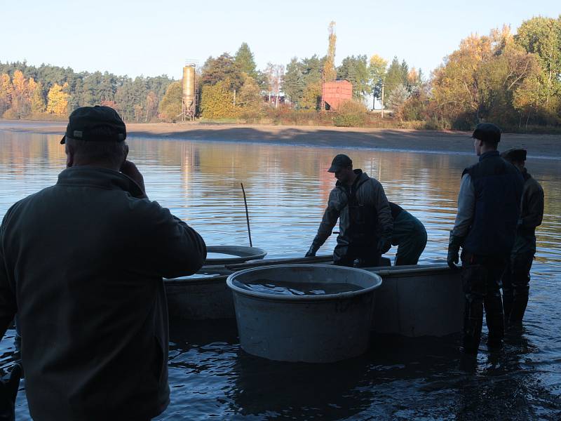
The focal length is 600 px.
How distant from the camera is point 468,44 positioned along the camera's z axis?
7181cm

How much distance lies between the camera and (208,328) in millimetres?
6289

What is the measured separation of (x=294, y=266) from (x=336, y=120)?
5738 cm

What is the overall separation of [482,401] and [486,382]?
368mm

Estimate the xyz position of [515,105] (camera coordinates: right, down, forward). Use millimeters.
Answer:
(19792, -8820, 50469)

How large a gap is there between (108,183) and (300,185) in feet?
59.8

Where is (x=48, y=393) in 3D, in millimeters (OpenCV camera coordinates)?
(-800, 629, 2064)

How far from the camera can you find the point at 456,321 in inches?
237

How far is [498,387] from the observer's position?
16.0ft

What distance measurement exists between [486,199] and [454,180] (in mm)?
17848

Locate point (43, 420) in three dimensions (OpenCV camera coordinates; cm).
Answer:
(-83, 73, 209)

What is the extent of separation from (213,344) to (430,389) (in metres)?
2.19

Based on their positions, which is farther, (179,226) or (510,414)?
(510,414)

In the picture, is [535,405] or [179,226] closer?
[179,226]

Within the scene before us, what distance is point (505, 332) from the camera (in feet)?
20.5

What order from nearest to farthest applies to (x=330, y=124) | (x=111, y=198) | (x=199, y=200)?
(x=111, y=198) → (x=199, y=200) → (x=330, y=124)

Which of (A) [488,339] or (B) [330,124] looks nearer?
(A) [488,339]

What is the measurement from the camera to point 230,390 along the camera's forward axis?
16.1 ft

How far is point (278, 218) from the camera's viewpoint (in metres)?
13.8

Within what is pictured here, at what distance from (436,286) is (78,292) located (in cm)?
430

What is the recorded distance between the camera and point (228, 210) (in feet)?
49.0

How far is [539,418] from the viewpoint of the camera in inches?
171

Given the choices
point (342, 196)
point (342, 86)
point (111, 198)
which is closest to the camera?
point (111, 198)
